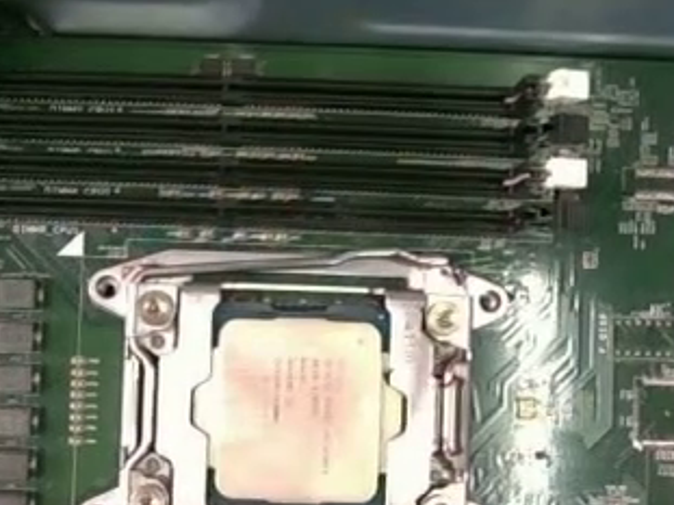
Is the green motherboard at (x=672, y=454) out past 44 cm from the camera?
1. No 2. Yes
1.
What is the distance between the camera and the spot at (x=196, y=499)?
1. 91.8 cm 2. 54.8 cm 3. 19.6 cm 4. 32.7 cm
3.
Let me know the depth of the cpu at (x=297, y=402).
1. 38.3 cm 2. 73.0 cm 3. 20.1 cm 4. 139.1 cm
3.
